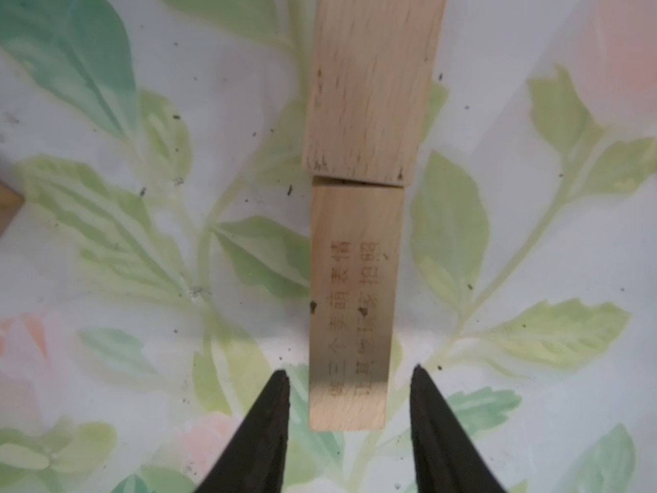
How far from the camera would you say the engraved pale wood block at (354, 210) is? Estimated at 87 millimeters.
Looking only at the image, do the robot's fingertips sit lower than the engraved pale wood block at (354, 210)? Yes.
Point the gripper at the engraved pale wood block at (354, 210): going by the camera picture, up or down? Should be up.
